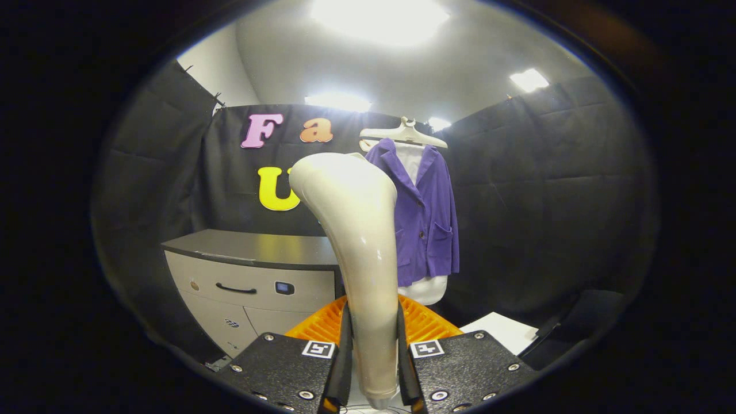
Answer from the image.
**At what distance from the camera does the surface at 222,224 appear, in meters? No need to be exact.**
0.85 m

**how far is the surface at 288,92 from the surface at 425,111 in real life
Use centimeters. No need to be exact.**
245 cm

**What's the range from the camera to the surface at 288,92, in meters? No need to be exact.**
2.09 m

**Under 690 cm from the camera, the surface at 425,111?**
Yes

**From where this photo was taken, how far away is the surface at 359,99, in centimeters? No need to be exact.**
264 cm

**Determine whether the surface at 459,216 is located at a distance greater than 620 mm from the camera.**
Yes

